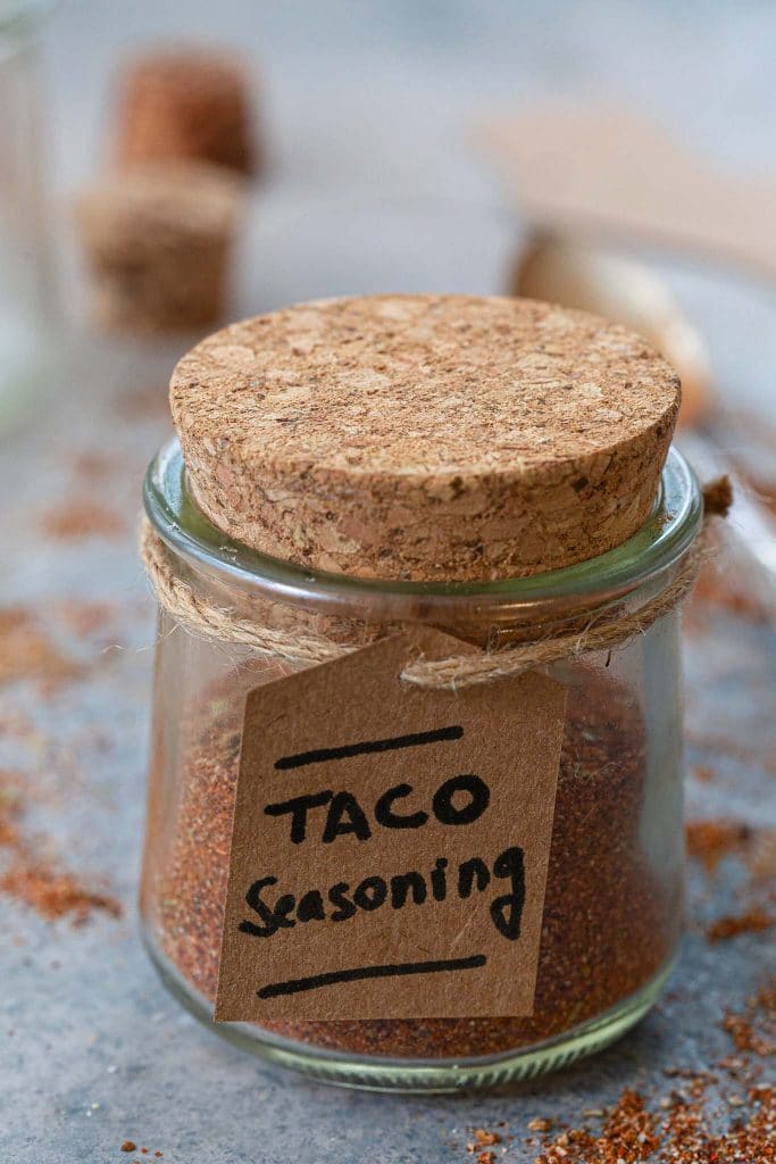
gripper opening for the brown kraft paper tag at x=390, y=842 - 4.0cm
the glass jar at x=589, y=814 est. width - 7.2cm
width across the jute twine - 0.3cm
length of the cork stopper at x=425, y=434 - 5.9cm
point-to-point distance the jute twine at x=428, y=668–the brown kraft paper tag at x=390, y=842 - 2.4cm
